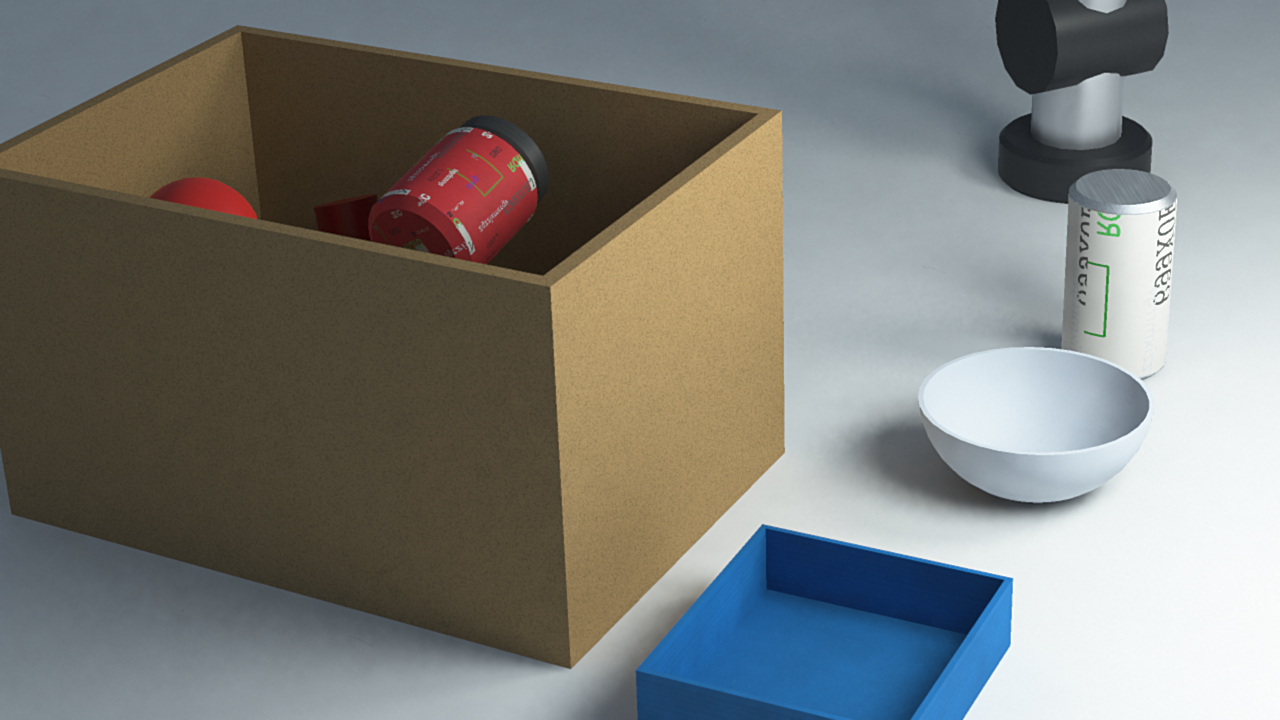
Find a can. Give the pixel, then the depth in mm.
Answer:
(1119,268), 1534 mm

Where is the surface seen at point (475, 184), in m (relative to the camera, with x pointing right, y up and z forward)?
(-0.092, 0.098, 1.393)

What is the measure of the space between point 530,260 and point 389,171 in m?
0.11

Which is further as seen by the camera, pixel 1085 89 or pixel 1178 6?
pixel 1178 6

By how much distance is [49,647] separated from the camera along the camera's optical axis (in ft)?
4.39

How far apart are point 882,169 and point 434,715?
76.9 cm

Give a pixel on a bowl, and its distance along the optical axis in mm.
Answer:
(1035, 419), 1505 mm

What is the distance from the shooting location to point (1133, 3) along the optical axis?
1.79m

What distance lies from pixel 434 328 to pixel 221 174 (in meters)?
0.37

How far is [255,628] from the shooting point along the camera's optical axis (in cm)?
134.9

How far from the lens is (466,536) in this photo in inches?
51.19

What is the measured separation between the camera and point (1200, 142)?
1.93 meters

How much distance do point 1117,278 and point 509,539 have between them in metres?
0.46

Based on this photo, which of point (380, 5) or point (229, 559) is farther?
point (380, 5)

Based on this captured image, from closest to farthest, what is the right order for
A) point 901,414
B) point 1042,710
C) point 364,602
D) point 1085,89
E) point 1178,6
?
point 1042,710, point 364,602, point 901,414, point 1085,89, point 1178,6

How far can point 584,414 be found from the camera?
126.2cm

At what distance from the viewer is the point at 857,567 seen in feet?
4.36

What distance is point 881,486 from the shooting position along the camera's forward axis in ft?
4.81

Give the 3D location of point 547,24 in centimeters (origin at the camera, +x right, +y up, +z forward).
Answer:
(-8.3, 30.0, 223.5)
